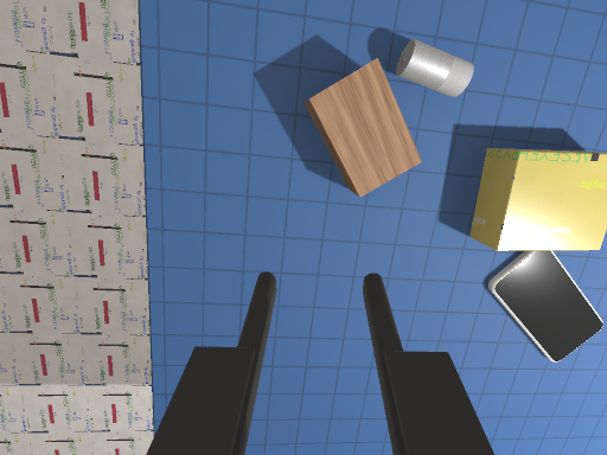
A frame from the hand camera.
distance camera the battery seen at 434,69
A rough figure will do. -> 9 inches
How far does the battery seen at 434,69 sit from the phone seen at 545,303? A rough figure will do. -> 10 inches
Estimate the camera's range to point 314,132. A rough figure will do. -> 10 inches
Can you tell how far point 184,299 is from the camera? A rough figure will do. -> 12 inches
